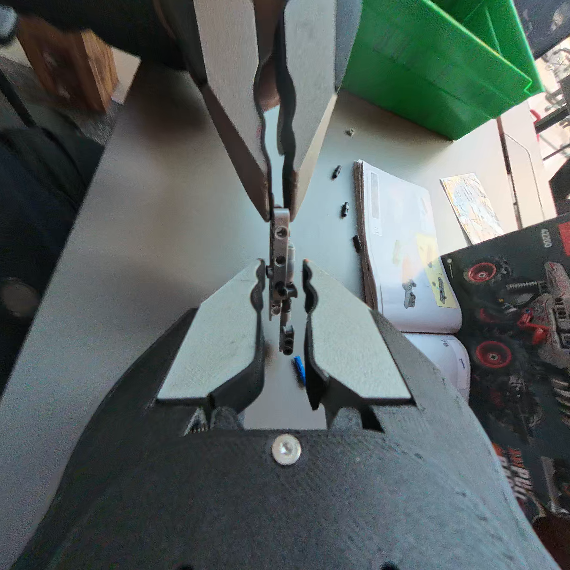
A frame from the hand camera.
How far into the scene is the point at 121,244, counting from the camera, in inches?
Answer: 6.4
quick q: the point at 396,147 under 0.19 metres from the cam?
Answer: No
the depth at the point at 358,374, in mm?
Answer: 70
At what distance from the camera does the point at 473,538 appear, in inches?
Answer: 1.5
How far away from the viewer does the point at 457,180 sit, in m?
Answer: 0.371
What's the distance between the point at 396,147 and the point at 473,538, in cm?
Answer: 38.4
